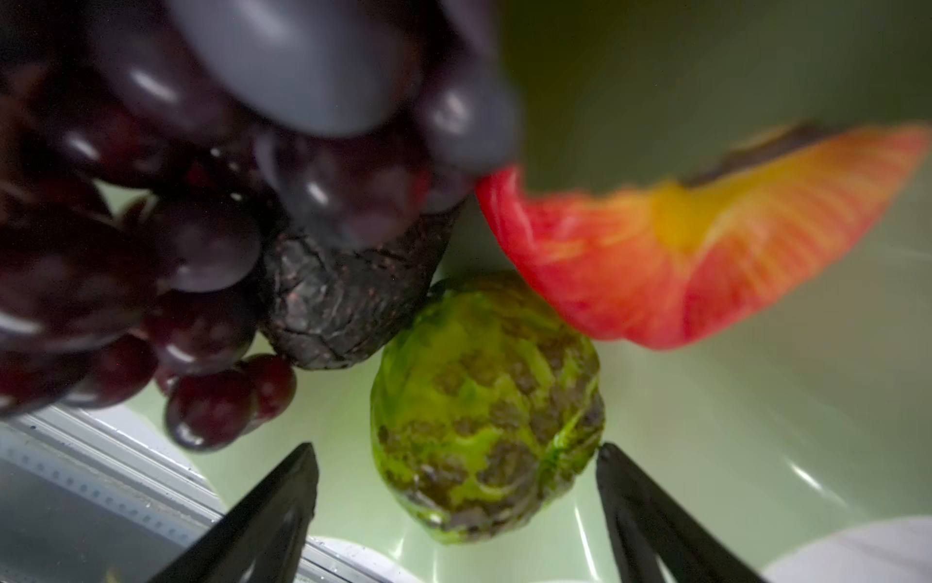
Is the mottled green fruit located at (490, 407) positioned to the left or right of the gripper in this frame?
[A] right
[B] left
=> [A] right
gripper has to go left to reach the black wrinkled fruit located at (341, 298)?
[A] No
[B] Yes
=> [B] Yes
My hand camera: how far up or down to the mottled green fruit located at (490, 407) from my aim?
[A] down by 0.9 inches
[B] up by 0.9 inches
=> [B] up by 0.9 inches
